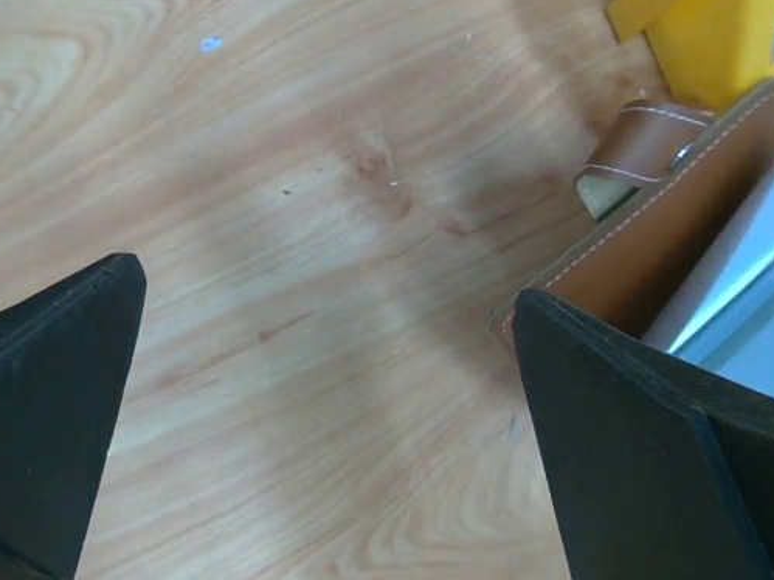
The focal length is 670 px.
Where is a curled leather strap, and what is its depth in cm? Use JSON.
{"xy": [655, 129], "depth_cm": 16.4}
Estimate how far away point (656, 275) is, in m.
0.182
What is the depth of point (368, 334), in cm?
22.9
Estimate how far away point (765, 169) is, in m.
0.182
